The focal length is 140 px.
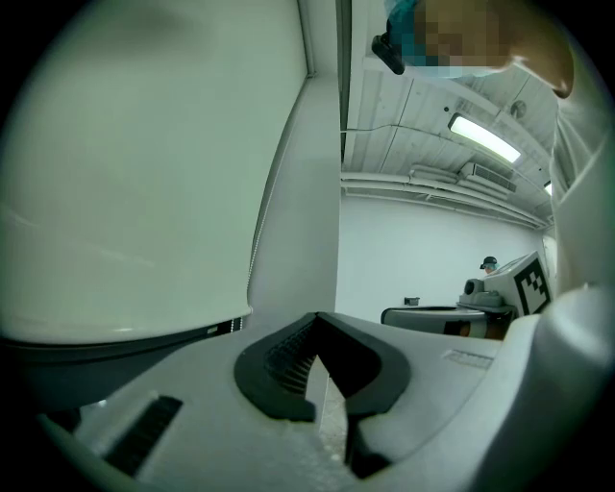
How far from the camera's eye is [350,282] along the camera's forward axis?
172.4 cm

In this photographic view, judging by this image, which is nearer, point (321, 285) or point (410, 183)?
point (321, 285)

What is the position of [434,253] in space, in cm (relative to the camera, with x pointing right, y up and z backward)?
(175.9, -12.0, -167.1)

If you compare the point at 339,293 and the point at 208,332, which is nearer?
the point at 208,332

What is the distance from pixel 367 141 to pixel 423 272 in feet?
5.957

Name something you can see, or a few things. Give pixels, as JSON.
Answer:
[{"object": "blind", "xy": [145, 193]}]

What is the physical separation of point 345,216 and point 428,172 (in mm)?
1338

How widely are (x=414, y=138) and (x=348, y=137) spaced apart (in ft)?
2.752

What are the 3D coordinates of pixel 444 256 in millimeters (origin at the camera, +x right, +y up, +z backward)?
(1929, -164, -1637)

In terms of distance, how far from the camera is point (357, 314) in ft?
5.312

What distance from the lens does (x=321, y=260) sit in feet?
1.112

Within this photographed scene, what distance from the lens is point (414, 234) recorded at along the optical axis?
177.6 centimetres

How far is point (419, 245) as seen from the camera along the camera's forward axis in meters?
1.732

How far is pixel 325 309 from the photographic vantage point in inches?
12.09

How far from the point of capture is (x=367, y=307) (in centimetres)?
163.0

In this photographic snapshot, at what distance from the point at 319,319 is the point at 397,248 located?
203.0 cm

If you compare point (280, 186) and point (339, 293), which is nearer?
point (280, 186)

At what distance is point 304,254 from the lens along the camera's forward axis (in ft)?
1.144
